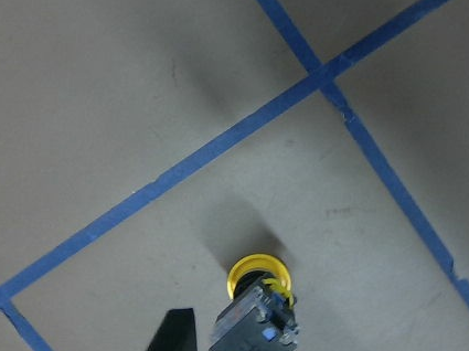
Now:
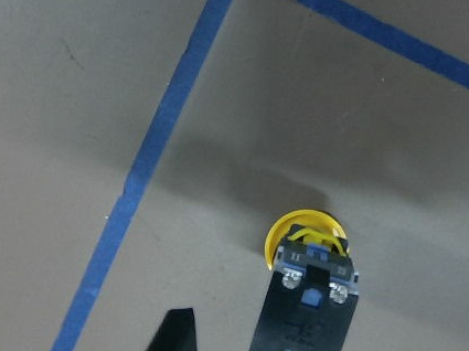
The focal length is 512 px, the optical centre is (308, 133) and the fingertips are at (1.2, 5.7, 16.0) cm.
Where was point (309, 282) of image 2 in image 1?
[271, 323]
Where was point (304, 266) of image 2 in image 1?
[271, 310]
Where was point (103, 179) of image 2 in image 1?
[146, 164]
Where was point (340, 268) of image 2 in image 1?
[290, 320]
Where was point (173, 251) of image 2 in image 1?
[167, 238]
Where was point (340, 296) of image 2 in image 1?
[285, 340]
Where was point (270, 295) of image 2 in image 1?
[245, 320]
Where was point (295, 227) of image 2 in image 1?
[266, 274]
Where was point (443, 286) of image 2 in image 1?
out of view
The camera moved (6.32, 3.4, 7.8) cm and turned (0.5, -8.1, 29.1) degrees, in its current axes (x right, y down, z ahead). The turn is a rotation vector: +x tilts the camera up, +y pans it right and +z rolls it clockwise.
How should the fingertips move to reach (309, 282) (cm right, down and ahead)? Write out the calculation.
Match in image 1: (271, 323)
Lens distortion: small
Corrected for the turn = (271, 323) rotated by (-0.5, 8.1, -29.1) degrees = (440, 306)
Disparity in x = 440 - 309 = 131 px
Pixels from centre = 440 - 308 = 132 px
Depth = (focal length * move right - pixels from centre * move ahead) / disparity = (512 * 6.32 - 132 * 7.8) / 131 = (3235.84 - 1029.6) / 131 = 2206.24 / 131 = 16.8 cm
Right of the camera = (x - centre x) * depth / focal length = (309 - 308) * 16.8 / 512 = 0.0 cm
Down from the camera = (y - centre y) * depth / focal length = (282 - 133) * 16.8 / 512 = 4.9 cm
Offset = (right, down, depth) - fingertips = (0.0, 4.9, 16.8) - (1.2, 5.7, 16.0) = (-1.2, -0.8, 0.8) cm
Between the fingers? maybe
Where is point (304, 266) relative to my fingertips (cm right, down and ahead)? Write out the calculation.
Match in image 1: (271, 310)
Lens distortion: small
Corrected for the turn = (271, 310) rotated by (-0.5, 8.1, -29.1) degrees = (434, 294)
Disparity in x = 434 - 304 = 130 px
Pixels from centre = 434 - 308 = 126 px
Depth = (focal length * move right - pixels from centre * move ahead) / disparity = (512 * 6.32 - 126 * 7.8) / 130 = (3235.84 - 982.8) / 130 = 2253.04 / 130 = 17.3 cm
Right of the camera = (x - centre x) * depth / focal length = (304 - 308) * 17.3 / 512 = -0.1 cm
Down from the camera = (y - centre y) * depth / focal length = (266 - 133) * 17.3 / 512 = 4.5 cm
Offset = (right, down, depth) - fingertips = (-0.1, 4.5, 17.3) - (1.2, 5.7, 16.0) = (-1.3, -1.2, 1.3) cm
Between the fingers? maybe
